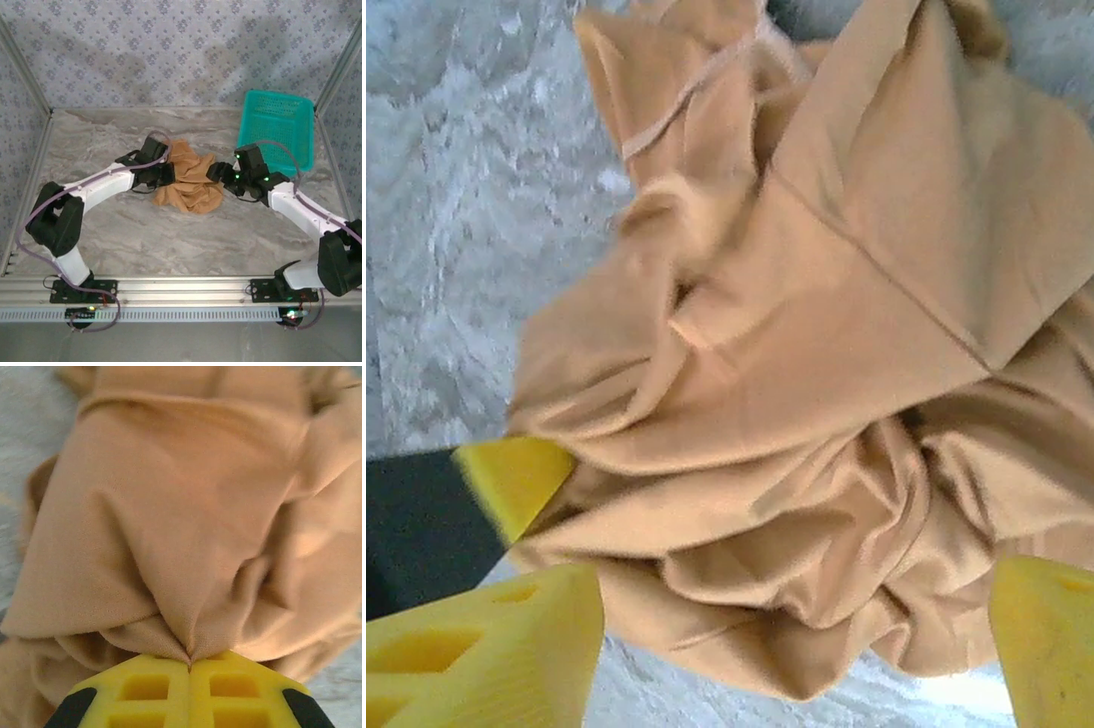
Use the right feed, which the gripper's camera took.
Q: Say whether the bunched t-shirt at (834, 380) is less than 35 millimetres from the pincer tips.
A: No.
